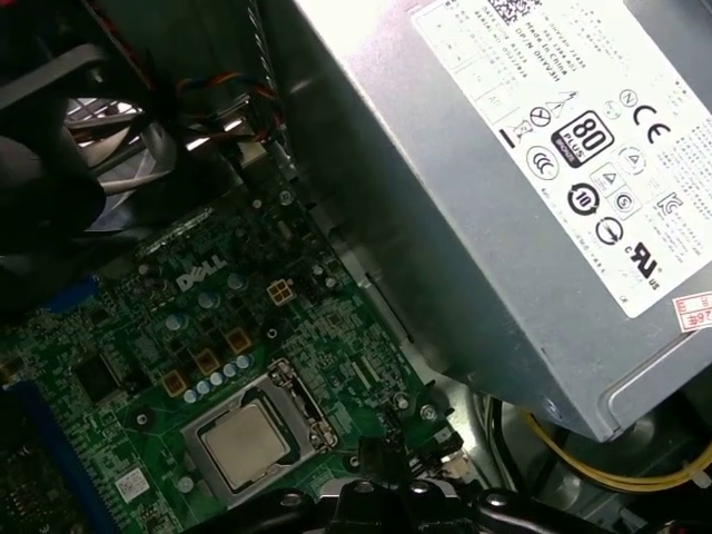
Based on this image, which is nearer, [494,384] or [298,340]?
[494,384]

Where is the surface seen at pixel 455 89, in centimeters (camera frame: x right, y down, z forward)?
(2.1, -3.8, 9.2)

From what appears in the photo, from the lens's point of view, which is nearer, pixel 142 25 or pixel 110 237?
pixel 142 25

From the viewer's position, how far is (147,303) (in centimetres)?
22.2

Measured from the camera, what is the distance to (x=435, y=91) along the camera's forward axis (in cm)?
9.2

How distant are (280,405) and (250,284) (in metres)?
0.06

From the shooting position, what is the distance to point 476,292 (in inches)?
3.85

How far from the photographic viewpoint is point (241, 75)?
153 mm

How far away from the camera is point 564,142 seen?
0.09m

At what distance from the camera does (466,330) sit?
12.6cm

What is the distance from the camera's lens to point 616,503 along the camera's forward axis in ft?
0.74

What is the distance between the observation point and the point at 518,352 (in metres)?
0.10

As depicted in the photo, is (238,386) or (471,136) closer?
(471,136)

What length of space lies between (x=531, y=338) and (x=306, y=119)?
104 millimetres

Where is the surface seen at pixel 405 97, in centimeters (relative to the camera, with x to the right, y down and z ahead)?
(1.0, -3.7, 9.2)

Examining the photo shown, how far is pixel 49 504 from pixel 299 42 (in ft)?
0.68

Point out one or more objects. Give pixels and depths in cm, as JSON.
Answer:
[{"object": "grey metal power supply box", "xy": [523, 179], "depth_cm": 9.0}]

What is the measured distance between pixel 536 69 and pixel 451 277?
5.0 centimetres
